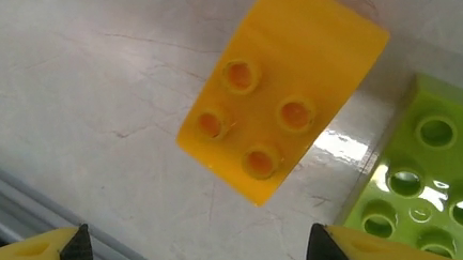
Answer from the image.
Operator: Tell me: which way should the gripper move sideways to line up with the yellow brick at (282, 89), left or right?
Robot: right
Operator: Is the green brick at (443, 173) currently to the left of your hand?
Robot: nope
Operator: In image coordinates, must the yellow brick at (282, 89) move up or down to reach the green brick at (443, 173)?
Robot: down
